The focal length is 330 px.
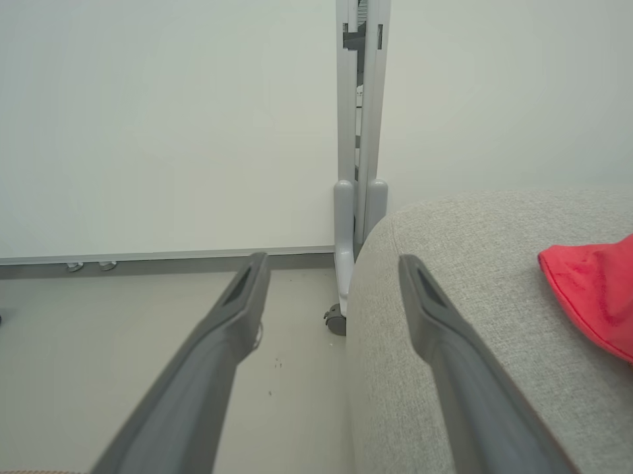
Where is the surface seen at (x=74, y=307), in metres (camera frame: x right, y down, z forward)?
(-0.533, 0.155, 0.705)

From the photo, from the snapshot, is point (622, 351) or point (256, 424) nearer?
point (622, 351)

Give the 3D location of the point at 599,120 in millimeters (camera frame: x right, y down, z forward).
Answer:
(520, -216, 571)

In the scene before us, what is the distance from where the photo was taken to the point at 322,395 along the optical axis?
51.0cm

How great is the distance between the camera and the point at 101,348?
611mm

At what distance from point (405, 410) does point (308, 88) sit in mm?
507

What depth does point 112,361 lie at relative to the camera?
585 mm

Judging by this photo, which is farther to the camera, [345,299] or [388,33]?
[345,299]

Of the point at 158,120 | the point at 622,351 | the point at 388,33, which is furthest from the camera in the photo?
the point at 158,120

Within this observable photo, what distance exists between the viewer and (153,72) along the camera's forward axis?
1.737 ft

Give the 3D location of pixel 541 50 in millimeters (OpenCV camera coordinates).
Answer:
(368, -307, 511)

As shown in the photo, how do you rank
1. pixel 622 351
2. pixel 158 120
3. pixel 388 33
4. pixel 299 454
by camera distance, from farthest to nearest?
pixel 158 120 > pixel 388 33 > pixel 299 454 > pixel 622 351

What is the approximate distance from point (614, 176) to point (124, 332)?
103.4 cm

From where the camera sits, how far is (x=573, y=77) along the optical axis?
0.53 metres

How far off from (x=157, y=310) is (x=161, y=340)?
0.289 feet

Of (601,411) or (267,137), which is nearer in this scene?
(601,411)

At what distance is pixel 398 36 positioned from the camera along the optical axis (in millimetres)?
505

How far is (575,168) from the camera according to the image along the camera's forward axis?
623mm

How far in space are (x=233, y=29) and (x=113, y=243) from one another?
0.52 metres

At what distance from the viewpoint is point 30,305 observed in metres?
0.71

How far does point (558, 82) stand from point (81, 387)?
3.184 feet

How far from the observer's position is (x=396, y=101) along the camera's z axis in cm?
55.7

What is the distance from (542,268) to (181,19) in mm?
577
